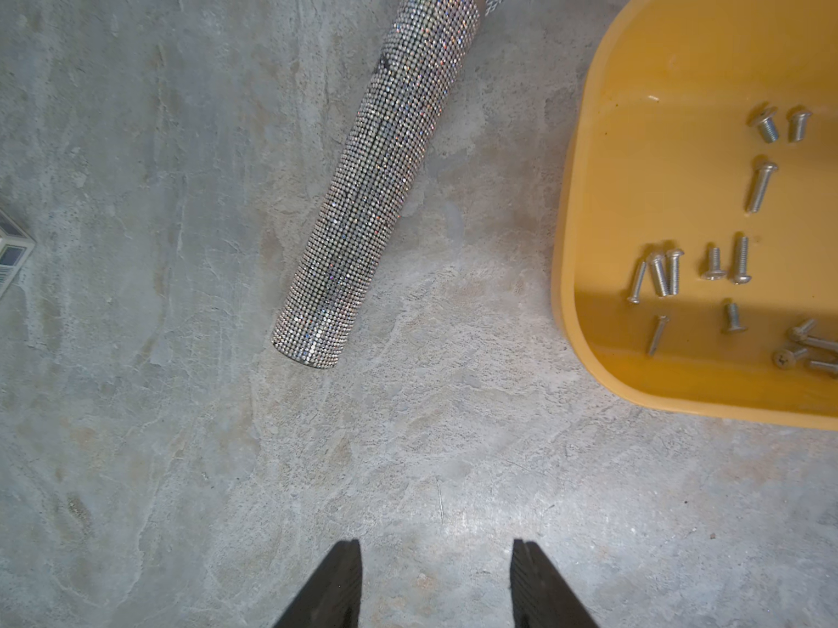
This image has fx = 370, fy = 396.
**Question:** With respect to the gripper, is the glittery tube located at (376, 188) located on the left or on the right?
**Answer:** left

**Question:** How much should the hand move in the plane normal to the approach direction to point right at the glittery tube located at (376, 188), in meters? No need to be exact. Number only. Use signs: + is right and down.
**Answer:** -0.03, -0.07

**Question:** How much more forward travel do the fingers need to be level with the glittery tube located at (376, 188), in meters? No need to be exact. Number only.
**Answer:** 0.13

